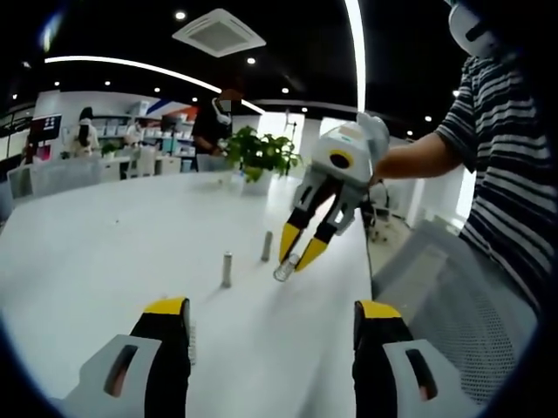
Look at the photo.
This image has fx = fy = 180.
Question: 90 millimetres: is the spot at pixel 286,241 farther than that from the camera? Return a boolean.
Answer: True

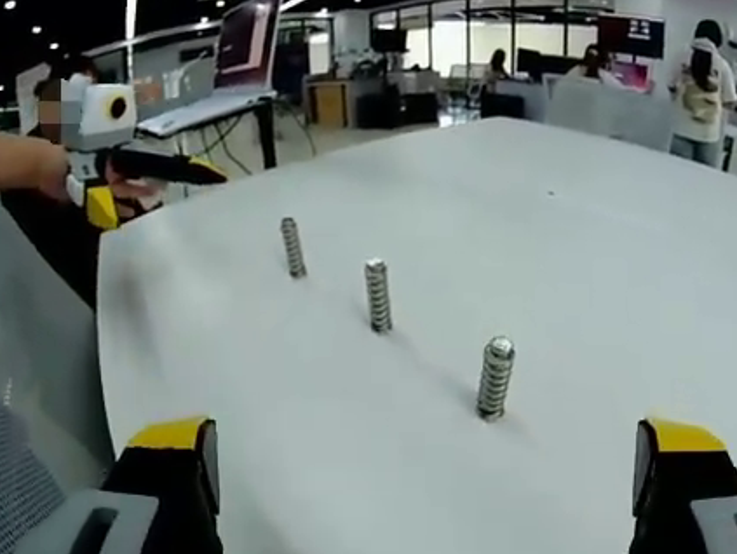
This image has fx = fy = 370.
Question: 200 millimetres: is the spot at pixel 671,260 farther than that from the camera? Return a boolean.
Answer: True

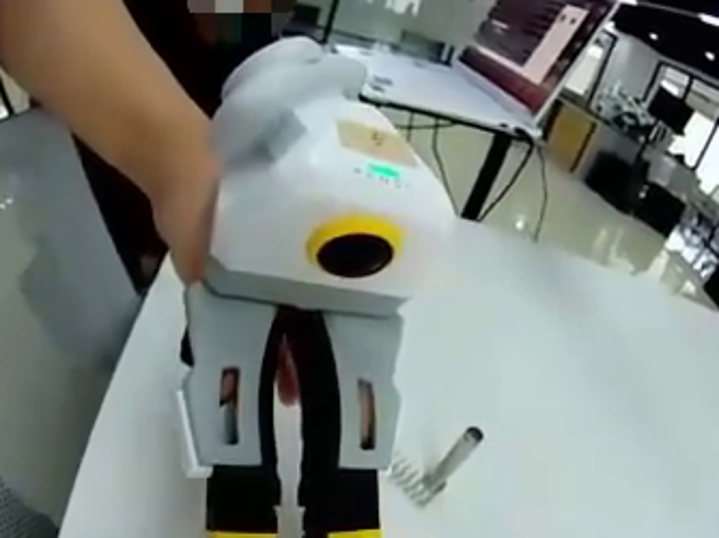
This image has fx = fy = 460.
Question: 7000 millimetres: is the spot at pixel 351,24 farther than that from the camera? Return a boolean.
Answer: False

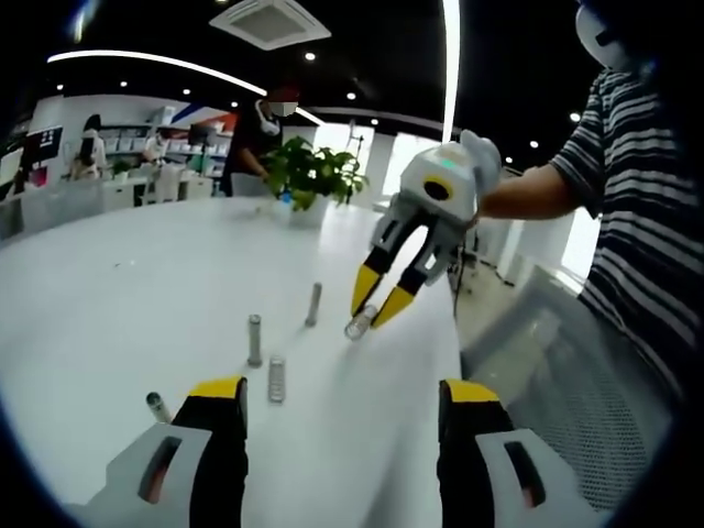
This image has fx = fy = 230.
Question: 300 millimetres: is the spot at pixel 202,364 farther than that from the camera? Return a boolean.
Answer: False

